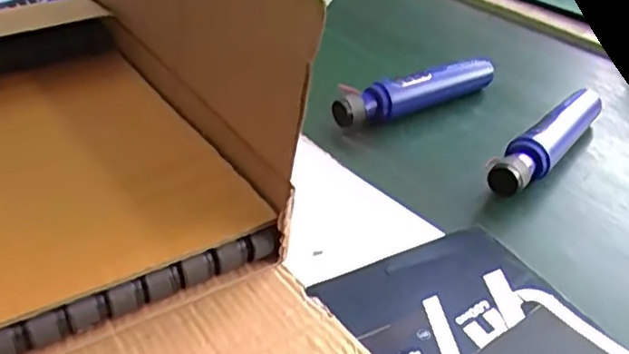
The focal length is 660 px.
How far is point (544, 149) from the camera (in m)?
0.59
